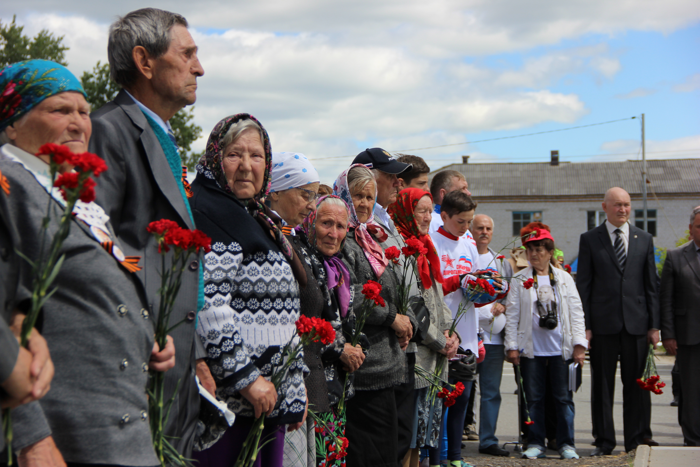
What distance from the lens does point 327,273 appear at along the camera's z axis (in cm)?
351

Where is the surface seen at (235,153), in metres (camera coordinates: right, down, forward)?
(-0.48, -0.33, 2.73)

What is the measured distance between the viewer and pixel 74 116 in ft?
5.88

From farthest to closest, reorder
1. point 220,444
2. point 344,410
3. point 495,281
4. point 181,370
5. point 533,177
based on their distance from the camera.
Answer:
point 533,177 > point 495,281 > point 344,410 > point 220,444 > point 181,370

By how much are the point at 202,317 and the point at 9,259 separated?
37.1 inches

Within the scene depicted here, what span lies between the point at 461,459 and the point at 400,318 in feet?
7.40

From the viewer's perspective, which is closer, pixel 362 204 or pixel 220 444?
pixel 220 444

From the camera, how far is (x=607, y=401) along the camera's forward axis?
665 cm

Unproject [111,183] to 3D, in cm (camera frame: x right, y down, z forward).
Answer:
(-74, -16, 201)

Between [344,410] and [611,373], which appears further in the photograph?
[611,373]

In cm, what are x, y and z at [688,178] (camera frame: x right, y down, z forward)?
(2292, -371, 4397)

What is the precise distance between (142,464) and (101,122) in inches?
41.7

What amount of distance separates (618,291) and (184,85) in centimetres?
571

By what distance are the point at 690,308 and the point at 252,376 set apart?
5.95m

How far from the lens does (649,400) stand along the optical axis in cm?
671

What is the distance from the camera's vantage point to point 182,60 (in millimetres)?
2354

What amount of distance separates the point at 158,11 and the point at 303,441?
194 centimetres

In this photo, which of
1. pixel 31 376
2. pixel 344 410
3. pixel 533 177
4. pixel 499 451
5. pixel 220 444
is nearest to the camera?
pixel 31 376

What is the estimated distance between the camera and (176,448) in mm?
2115

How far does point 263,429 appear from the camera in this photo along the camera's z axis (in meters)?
2.60

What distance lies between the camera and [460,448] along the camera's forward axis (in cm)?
560

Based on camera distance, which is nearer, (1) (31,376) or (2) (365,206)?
(1) (31,376)

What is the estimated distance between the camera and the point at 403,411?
13.9 feet
